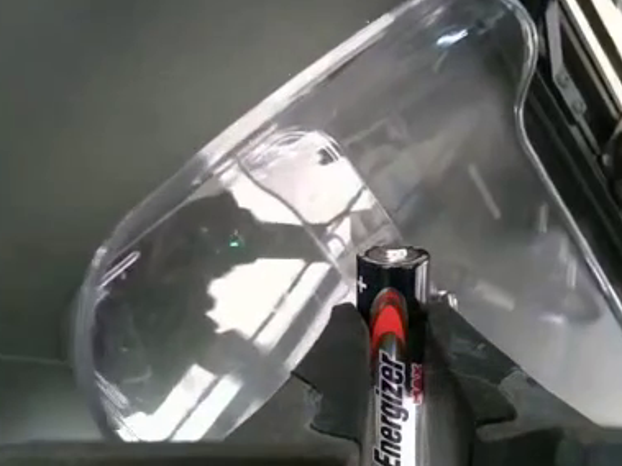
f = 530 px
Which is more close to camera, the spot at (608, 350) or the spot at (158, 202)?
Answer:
spot at (158, 202)
